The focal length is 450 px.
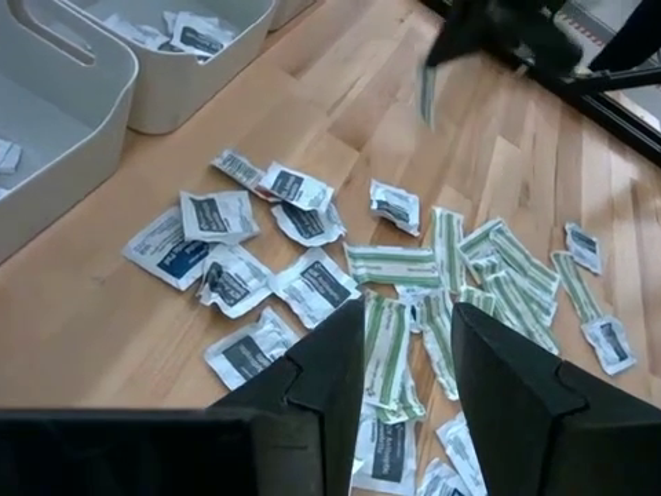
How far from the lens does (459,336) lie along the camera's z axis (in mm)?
97

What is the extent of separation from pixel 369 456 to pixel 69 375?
17.4cm

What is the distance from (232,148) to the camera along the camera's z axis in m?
0.37

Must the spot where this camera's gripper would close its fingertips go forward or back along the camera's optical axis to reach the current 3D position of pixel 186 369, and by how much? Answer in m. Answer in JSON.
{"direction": "forward", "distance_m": 0.158}

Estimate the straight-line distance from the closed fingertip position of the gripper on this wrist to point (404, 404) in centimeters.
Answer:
20.9

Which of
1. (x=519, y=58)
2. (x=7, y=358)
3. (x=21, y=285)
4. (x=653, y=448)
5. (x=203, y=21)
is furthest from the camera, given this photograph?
(x=519, y=58)

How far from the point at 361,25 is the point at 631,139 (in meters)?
0.47

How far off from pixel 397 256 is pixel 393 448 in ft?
0.49

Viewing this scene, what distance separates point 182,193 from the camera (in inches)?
12.73

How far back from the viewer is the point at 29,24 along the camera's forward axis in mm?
290

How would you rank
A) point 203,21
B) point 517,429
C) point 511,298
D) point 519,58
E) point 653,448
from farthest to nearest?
point 519,58
point 203,21
point 511,298
point 517,429
point 653,448

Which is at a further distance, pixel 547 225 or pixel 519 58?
pixel 519 58

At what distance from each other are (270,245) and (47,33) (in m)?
0.19

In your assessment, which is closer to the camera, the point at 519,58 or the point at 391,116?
the point at 391,116

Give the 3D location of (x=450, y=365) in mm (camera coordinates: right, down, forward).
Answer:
(91, 89, 328)

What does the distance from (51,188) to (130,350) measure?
9.9cm

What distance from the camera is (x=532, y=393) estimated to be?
0.06m

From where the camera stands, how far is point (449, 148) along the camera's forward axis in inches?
19.03

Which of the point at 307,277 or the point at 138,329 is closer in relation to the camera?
the point at 138,329

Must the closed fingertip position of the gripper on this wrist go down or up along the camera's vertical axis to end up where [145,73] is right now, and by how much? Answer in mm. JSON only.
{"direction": "up", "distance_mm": 129}

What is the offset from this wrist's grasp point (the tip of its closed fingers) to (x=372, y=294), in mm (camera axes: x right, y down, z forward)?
(12, 15, 231)

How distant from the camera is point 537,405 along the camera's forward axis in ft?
0.20

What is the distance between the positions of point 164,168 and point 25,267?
4.35 inches

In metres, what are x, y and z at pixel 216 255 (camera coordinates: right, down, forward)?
(-0.075, 0.005, 0.308)

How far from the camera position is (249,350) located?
11.13 inches

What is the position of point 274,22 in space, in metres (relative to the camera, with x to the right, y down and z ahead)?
(-0.056, -0.229, 0.462)

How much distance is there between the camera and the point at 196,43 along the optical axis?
1.348ft
